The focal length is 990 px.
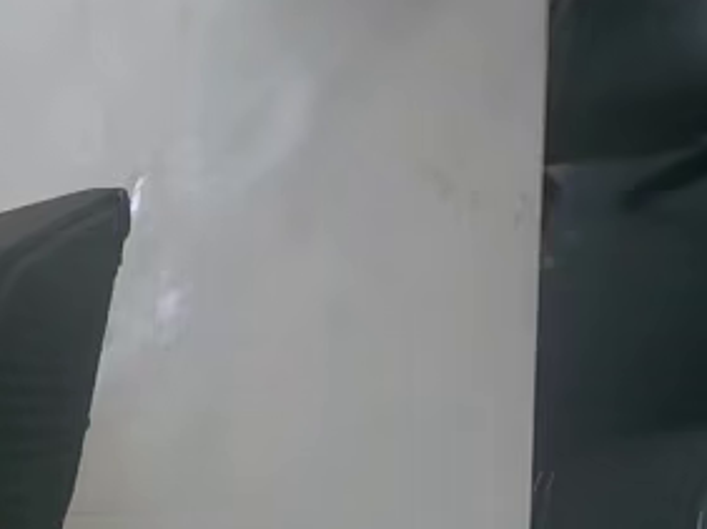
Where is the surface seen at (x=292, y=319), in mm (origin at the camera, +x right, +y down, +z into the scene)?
(-17, 15, 285)

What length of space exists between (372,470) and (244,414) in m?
0.038

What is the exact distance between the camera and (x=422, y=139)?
0.997 ft

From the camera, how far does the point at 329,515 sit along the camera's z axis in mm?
268

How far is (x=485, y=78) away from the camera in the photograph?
12.26 inches

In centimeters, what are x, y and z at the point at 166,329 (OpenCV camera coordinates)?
(-5.2, 1.8, 28.5)

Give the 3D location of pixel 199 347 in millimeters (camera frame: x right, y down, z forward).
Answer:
(-43, 23, 283)

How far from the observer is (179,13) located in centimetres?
31.8

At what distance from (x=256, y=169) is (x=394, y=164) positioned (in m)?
0.042

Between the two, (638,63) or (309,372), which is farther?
(638,63)

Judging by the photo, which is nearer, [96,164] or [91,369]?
[91,369]

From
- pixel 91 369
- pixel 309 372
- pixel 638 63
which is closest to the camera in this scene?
pixel 91 369

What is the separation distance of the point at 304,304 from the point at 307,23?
0.096 m

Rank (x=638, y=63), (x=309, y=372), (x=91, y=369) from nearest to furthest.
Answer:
(x=91, y=369) < (x=309, y=372) < (x=638, y=63)

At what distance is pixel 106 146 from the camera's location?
302 millimetres

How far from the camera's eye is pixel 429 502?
0.879ft

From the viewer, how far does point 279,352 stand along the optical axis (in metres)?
0.282

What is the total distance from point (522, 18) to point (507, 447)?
0.140 meters

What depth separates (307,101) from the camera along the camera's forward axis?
30.9 centimetres

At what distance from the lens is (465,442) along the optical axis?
0.272 meters

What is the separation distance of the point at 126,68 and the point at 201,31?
27mm

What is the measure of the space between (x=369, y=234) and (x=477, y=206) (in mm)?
33
